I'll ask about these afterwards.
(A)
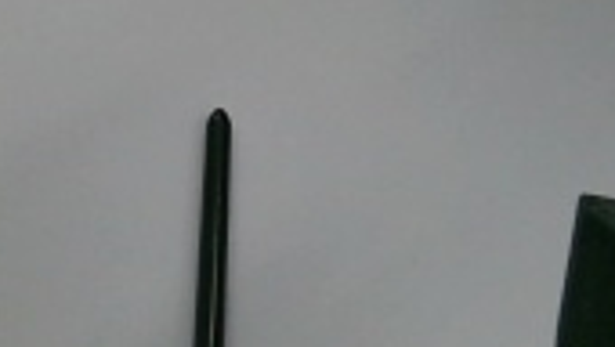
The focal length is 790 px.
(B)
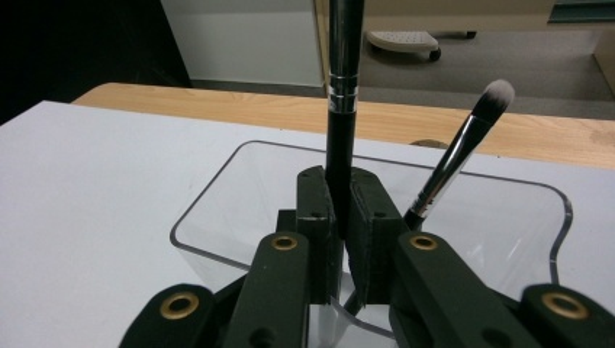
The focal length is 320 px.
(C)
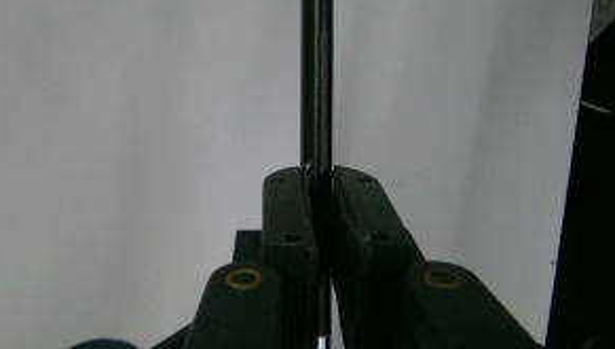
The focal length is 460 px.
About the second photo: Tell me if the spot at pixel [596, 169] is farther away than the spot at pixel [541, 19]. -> No
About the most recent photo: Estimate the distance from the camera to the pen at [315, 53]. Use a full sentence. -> The camera sees the pen at [315, 53] at a depth of 8.8 cm.
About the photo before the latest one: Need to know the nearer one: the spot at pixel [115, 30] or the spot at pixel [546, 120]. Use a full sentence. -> Of the spot at pixel [115, 30] and the spot at pixel [546, 120], the lower depth value goes to the spot at pixel [546, 120].
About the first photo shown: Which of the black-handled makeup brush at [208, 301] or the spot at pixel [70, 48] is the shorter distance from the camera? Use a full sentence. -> In the comparison between the black-handled makeup brush at [208, 301] and the spot at pixel [70, 48], the closer to the camera is the black-handled makeup brush at [208, 301].
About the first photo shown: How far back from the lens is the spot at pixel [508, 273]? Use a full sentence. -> Along the camera's viewing axis, the spot at pixel [508, 273] is 21.2 cm out.
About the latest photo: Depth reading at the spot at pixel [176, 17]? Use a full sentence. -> The spot at pixel [176, 17] sits 20.1 cm from the camera.
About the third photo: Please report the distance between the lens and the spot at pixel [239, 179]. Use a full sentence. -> Relative to the camera, the spot at pixel [239, 179] sits at a depth of 18.9 cm.
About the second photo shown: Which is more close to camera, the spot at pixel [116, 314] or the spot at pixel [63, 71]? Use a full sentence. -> Weighing the spot at pixel [116, 314] against the spot at pixel [63, 71] for camera distance, the nearer is the spot at pixel [116, 314].
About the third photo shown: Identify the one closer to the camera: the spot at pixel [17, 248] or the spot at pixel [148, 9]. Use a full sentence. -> Between the spot at pixel [17, 248] and the spot at pixel [148, 9], the one closer to the camera is the spot at pixel [17, 248].
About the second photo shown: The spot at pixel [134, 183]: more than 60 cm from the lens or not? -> No
